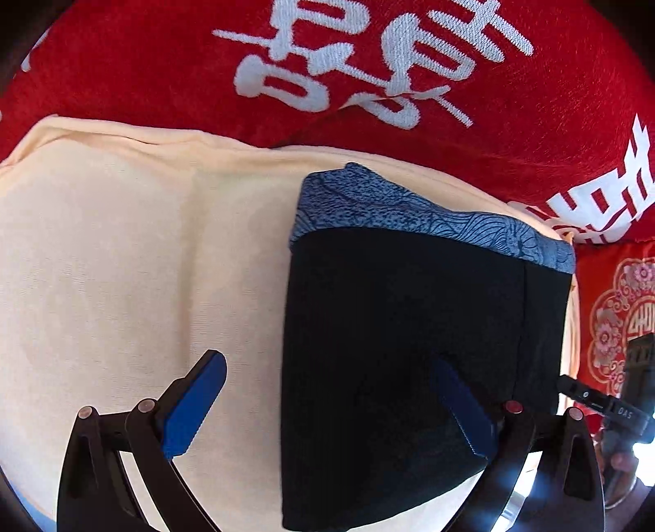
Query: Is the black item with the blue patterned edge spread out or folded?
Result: It looks folded into a neat, roughly rectangular shape.
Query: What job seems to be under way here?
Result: Someone seems to be folding or arranging a piece of clothing.
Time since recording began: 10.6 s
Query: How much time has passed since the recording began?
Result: 10.6 seconds
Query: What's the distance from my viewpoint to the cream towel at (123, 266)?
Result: 13.5 cm
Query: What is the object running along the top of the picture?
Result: a red cushion with silvery characters
